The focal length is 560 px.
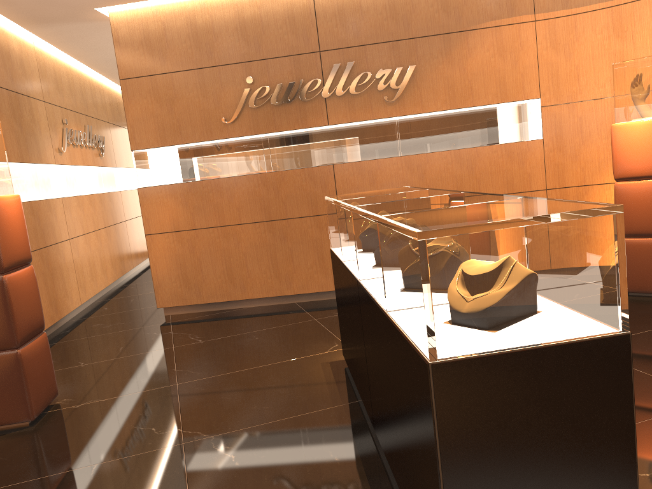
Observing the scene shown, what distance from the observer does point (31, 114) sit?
6.29 m

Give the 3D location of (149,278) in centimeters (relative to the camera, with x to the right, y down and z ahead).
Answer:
(-286, 55, 913)

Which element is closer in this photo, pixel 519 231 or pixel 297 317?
pixel 519 231

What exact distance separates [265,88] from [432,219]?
4451mm

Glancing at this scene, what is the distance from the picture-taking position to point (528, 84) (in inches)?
222

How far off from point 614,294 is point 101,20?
6.20m

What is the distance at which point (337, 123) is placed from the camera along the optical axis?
585cm

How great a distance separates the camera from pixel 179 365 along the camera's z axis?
14.9 feet

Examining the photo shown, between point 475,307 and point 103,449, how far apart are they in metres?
2.54

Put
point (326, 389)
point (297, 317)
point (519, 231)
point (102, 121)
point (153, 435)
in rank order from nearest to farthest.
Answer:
point (519, 231) < point (153, 435) < point (326, 389) < point (297, 317) < point (102, 121)

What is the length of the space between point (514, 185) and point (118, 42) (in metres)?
4.38

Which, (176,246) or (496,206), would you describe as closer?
(496,206)

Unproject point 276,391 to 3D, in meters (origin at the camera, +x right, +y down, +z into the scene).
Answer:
(-0.33, 0.98, 3.75)

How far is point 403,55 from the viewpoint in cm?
570

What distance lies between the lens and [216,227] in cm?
611

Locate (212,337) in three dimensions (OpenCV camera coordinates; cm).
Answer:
(-105, 86, 523)

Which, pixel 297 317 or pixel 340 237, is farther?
pixel 297 317

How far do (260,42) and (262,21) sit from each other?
20 centimetres

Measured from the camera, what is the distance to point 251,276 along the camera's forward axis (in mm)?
6165

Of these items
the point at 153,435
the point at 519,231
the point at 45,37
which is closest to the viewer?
the point at 519,231

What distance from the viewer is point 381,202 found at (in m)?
2.77

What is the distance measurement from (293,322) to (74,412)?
216 cm

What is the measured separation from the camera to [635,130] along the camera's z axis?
15.3 feet
